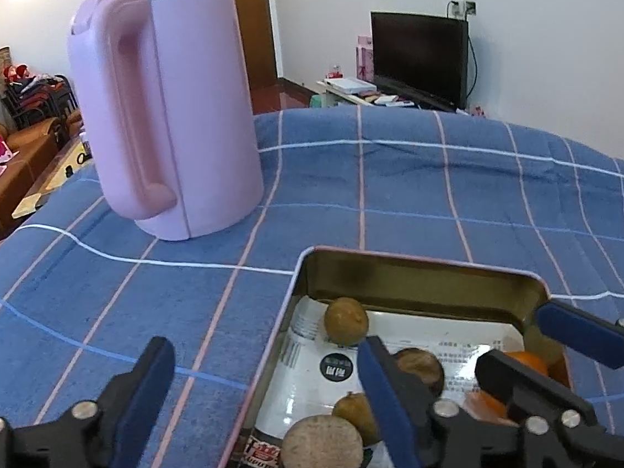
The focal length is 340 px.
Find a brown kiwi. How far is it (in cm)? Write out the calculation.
Location: (345, 320)
Opposite edges: (346, 297), (346, 345)
Size in pixels = 345 - 297 = 48 px
Real size: about 2.7 cm
Distance = focal length * real size / size in pixels = 340 * 2.7 / 48 = 19.1 cm
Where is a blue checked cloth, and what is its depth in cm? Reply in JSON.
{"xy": [60, 310], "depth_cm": 22.3}
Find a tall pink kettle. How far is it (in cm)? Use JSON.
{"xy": [156, 56], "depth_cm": 19.2}
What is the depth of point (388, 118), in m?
0.323
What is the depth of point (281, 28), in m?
3.393
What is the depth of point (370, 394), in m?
0.096
